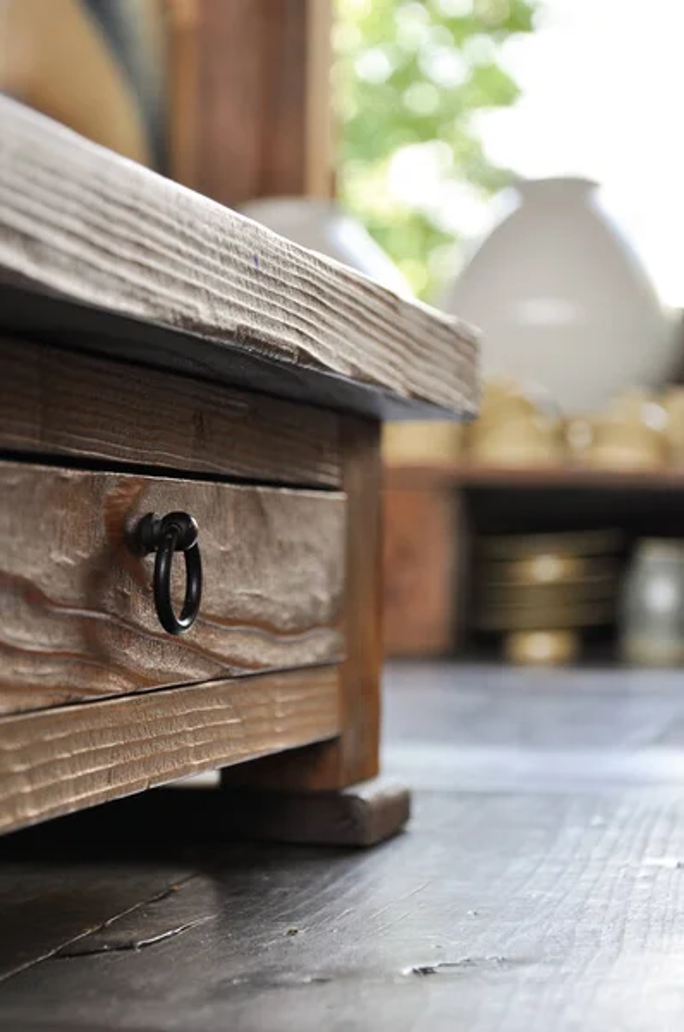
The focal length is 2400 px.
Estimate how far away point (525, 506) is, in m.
3.038
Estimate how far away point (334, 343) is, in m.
1.122
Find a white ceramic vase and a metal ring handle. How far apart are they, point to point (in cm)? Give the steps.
White ceramic vase: pixel (564, 298), depth: about 306.8 cm
Metal ring handle: pixel (164, 559), depth: about 103.4 cm
Difference across the image: about 46.8 cm
Depth difference = 306.8 - 103.4 = 203.4 cm
Distance = sqrt(difference across the image^2 + depth difference^2) = sqrt(46.8^2 + 203.4^2) = 208.7 cm
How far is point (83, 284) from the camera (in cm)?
91.4
